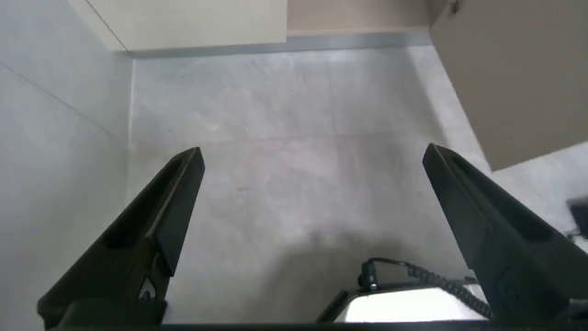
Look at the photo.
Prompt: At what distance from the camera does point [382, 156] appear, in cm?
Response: Point [382, 156] has a depth from the camera of 79.0 centimetres.

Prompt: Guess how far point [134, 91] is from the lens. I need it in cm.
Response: Point [134, 91] is at a depth of 79.6 centimetres.

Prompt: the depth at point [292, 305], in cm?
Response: Point [292, 305] lies at roughly 69.6 centimetres from the camera.

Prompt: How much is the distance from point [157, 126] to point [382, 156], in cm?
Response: Measured in 3D, the distance from point [157, 126] to point [382, 156] is 59.4 centimetres.

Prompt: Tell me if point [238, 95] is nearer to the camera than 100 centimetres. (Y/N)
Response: Y

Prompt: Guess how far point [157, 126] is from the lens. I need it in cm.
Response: In this image, the depth of point [157, 126] is roughly 78.1 centimetres.

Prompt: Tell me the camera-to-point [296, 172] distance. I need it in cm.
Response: The camera is separated from point [296, 172] by 76.9 centimetres.

